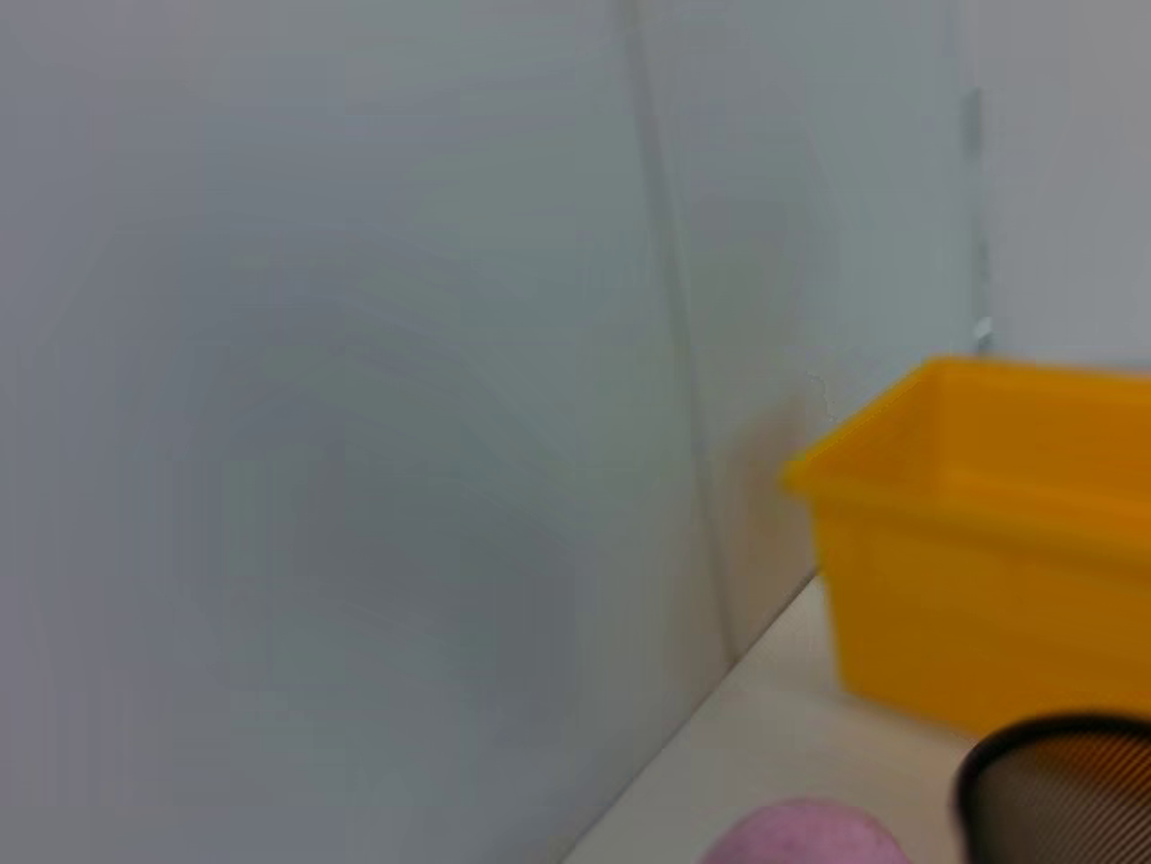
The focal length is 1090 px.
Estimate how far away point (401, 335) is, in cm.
34.0
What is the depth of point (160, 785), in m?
0.289
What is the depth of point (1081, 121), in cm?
73.4
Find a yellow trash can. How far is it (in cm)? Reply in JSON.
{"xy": [991, 557], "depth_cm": 40.6}
